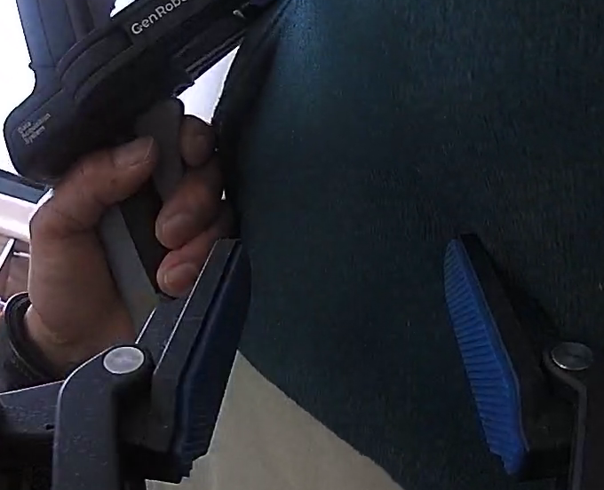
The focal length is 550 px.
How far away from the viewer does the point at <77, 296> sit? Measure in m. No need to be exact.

The depth is 0.27 meters.

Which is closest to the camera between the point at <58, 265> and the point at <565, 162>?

the point at <565, 162>

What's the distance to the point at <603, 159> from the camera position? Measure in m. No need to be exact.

I'd say 0.10 meters.

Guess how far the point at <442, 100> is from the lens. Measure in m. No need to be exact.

I'd say 0.13 meters.

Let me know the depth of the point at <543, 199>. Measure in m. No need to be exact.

Depth: 0.11 meters.

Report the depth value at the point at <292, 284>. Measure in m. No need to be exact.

The depth is 0.20 meters.

